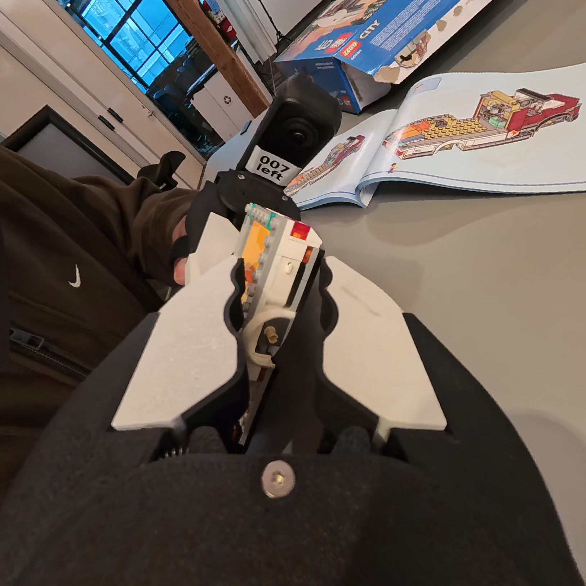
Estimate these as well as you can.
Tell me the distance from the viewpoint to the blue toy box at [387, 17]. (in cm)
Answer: The camera is 30.3 centimeters from the blue toy box at [387, 17].
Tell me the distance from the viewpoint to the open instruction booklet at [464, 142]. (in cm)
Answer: The camera is 22.0 centimeters from the open instruction booklet at [464, 142].
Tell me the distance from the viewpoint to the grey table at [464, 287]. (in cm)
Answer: The camera is 18.3 centimeters from the grey table at [464, 287].
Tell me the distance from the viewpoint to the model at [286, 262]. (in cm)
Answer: The camera is 12.6 centimeters from the model at [286, 262].
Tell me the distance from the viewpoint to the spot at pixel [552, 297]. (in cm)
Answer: The camera is 15.5 centimeters from the spot at pixel [552, 297].
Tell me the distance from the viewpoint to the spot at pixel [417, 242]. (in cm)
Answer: The camera is 22.2 centimeters from the spot at pixel [417, 242].
